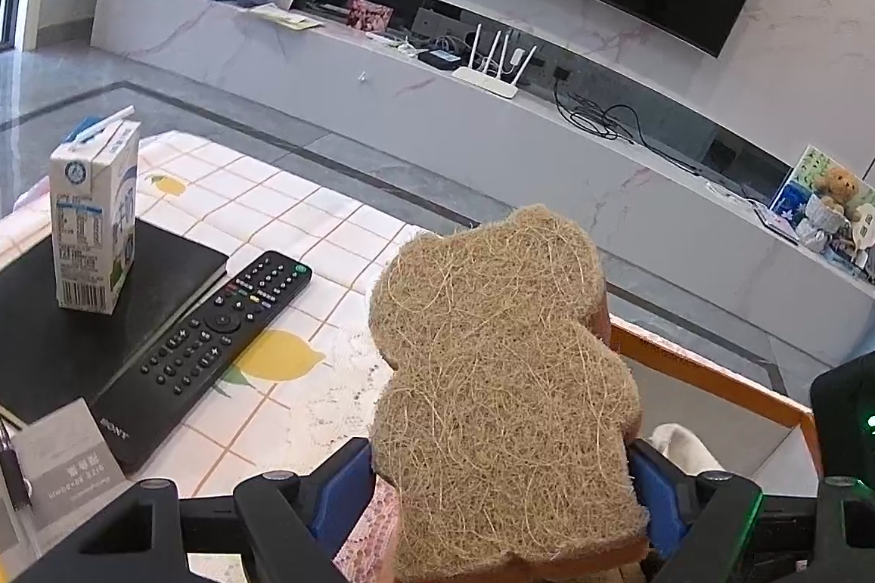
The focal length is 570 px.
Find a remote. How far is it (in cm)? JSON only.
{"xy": [206, 340], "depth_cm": 32.0}
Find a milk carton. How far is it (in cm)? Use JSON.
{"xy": [96, 219], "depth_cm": 25.7}
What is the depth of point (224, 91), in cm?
169.8
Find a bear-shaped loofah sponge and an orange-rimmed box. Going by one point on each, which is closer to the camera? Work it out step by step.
Bear-shaped loofah sponge: pixel (501, 370), depth ≈ 13.4 cm
Orange-rimmed box: pixel (712, 370), depth ≈ 31.1 cm
Comparison: 13.4 < 31.1
Closer to the camera: bear-shaped loofah sponge
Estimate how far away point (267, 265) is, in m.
0.406
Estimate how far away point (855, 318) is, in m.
1.667
